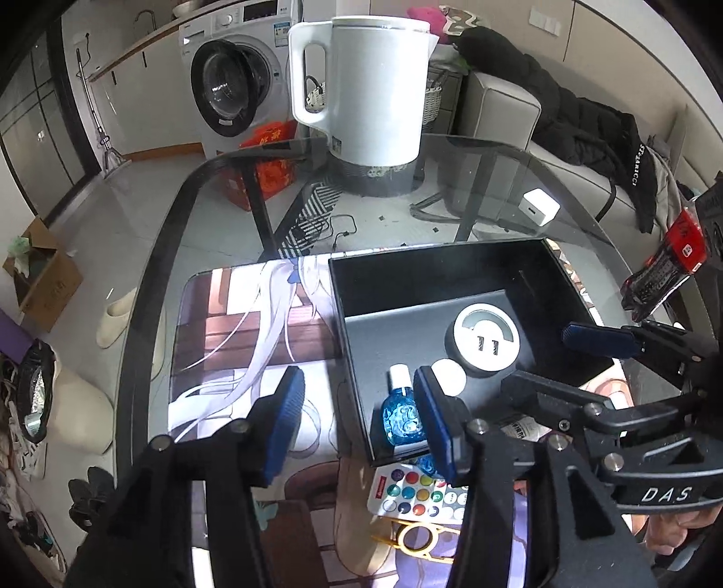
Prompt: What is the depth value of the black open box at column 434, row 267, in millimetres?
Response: 191 millimetres

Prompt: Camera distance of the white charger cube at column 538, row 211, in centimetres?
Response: 30.4 centimetres

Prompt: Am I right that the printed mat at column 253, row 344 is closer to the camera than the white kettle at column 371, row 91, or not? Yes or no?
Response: Yes

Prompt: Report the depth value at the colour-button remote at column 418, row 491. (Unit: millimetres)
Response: 148 millimetres

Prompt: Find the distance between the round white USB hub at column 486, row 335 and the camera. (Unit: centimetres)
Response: 19.8 centimetres

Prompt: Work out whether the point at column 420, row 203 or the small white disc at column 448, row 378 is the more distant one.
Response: The point at column 420, row 203

